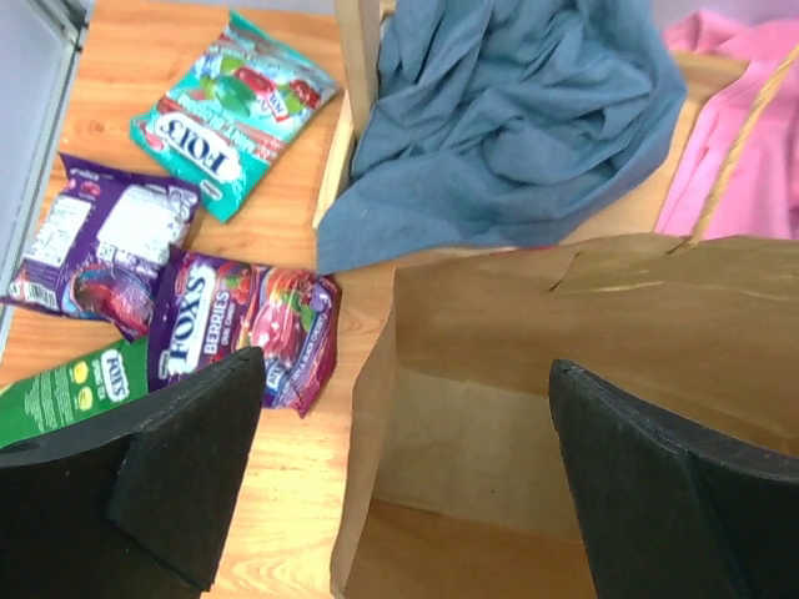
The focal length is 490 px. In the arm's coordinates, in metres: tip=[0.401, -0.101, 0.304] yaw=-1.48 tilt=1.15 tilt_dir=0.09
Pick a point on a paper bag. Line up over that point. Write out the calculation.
Paper bag: pixel (456, 467)
Where the gripper would land: (402, 415)
Offset right in the image ~ 0.046 m
Offset up in the image ~ -0.042 m
Image right, in the arm's axes = (cos(yaw), sin(yaw)) = (cos(-1.48), sin(-1.48)) = (0.091, -0.996)
Image up, in the arm's axes = (-sin(yaw), cos(yaw)) = (0.996, 0.091)
Move = offset right * image right + offset up * image up = 0.046 * (0.091, -0.996) + (-0.042) * (0.996, 0.091) = (-0.038, -0.050) m
New position = tip + move = (0.401, -0.101) + (-0.038, -0.050) = (0.363, -0.151) m
Distance to move = sqrt((-0.038)**2 + (-0.050)**2) = 0.063 m
Lined up before moving (within 0.02 m)? 0.063 >= 0.02, so no
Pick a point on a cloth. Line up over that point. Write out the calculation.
Cloth: pixel (522, 112)
Where the gripper would land: (402, 415)
Offset right in the image ~ 0.090 m
Offset up in the image ~ 0.238 m
Image right, in the arm's axes = (cos(yaw), sin(yaw)) = (cos(-1.48), sin(-1.48)) = (0.091, -0.996)
Image up, in the arm's axes = (-sin(yaw), cos(yaw)) = (0.996, 0.091)
Move = offset right * image right + offset up * image up = 0.090 * (0.091, -0.996) + 0.238 * (0.996, 0.091) = (0.245, -0.068) m
New position = tip + move = (0.401, -0.101) + (0.245, -0.068) = (0.646, -0.169) m
Distance to move = sqrt(0.245**2 + (-0.068)**2) = 0.254 m
Lined up before moving (within 0.02 m)? 0.254 >= 0.02, so no
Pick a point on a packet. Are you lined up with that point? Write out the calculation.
Packet: pixel (220, 127)
Where the gripper would land: (402, 415)
Offset right in the image ~ -0.176 m
Offset up in the image ~ 0.251 m
Image right, in the arm's axes = (cos(yaw), sin(yaw)) = (cos(-1.48), sin(-1.48)) = (0.091, -0.996)
Image up, in the arm's axes = (-sin(yaw), cos(yaw)) = (0.996, 0.091)
Move = offset right * image right + offset up * image up = -0.176 * (0.091, -0.996) + 0.251 * (0.996, 0.091) = (0.234, 0.198) m
New position = tip + move = (0.401, -0.101) + (0.234, 0.198) = (0.635, 0.097) m
Distance to move = sqrt(0.234**2 + 0.198**2) = 0.307 m
Lined up (within 0.02 m)? 0.307 >= 0.02, so no
